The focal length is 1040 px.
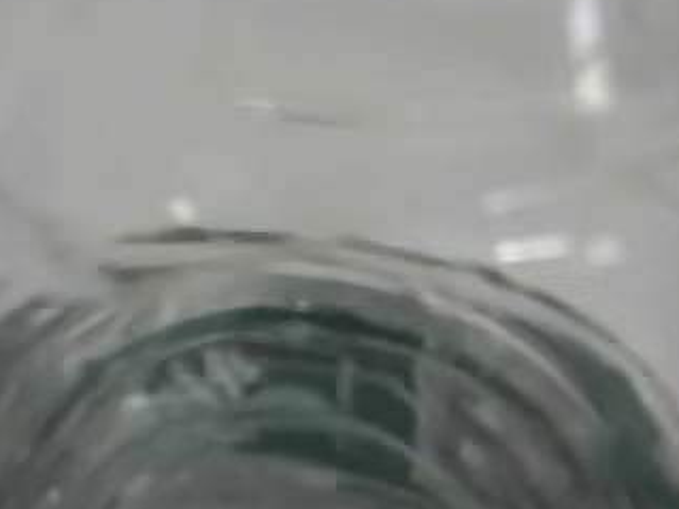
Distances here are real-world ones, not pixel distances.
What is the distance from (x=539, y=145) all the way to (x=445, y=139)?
2.9 centimetres

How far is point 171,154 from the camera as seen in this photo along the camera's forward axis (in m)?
0.302

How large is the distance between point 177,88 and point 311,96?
0.146ft

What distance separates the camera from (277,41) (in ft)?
1.235

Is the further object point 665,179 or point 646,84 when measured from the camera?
point 646,84

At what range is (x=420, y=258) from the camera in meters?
0.273

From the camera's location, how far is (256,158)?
30.6cm

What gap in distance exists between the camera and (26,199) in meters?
0.273

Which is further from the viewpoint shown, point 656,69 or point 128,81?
point 656,69

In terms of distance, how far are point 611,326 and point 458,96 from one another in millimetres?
125

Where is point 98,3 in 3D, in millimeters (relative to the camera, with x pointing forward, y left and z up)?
(384, 91, 95)

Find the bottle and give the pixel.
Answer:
(333, 335)

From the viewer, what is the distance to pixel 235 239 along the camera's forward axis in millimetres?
271

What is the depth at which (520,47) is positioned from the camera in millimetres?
395

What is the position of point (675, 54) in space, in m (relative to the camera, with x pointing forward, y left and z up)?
(0.403, -0.127, 0.076)

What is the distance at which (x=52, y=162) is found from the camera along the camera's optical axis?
11.39 inches

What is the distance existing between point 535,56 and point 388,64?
5.7 cm

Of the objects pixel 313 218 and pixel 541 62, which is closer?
pixel 313 218
